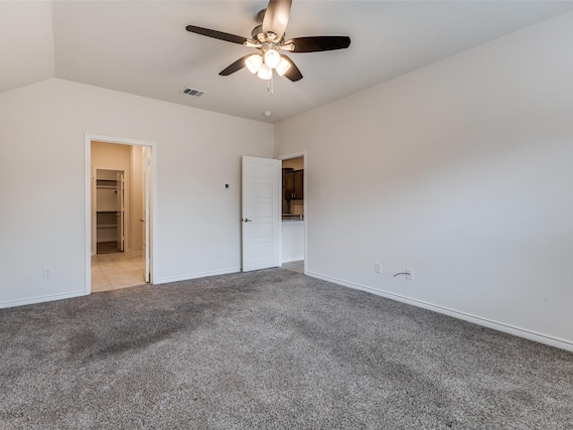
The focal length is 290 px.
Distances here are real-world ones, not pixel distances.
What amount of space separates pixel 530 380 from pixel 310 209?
10.5 feet

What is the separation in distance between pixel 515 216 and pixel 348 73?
7.24 feet

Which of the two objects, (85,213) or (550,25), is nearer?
(550,25)

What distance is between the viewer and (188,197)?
14.8ft

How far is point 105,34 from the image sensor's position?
2537mm

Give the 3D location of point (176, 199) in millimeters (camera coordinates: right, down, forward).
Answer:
(-1677, -229, 4380)

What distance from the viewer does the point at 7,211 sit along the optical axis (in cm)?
315

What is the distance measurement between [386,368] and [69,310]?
3.22 m

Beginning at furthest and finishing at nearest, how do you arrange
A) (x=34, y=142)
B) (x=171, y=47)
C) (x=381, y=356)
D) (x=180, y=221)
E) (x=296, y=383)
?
(x=180, y=221)
(x=34, y=142)
(x=171, y=47)
(x=381, y=356)
(x=296, y=383)

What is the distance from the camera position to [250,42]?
7.38ft

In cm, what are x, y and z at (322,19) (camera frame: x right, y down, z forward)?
(29, -159, 239)

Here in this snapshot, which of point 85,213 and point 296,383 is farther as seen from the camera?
point 85,213

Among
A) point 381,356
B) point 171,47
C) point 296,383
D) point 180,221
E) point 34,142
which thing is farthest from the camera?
point 180,221

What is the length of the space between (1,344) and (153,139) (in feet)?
9.46

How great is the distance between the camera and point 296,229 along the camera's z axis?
19.9ft

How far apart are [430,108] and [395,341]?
243cm

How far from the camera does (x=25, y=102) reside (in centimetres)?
324

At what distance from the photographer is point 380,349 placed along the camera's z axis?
7.69ft

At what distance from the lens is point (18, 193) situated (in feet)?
10.5

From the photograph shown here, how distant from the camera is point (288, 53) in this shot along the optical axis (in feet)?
9.62

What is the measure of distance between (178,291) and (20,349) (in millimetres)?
1746

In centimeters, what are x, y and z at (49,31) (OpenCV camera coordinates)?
(-203, -157, 242)

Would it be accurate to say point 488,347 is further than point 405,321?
No
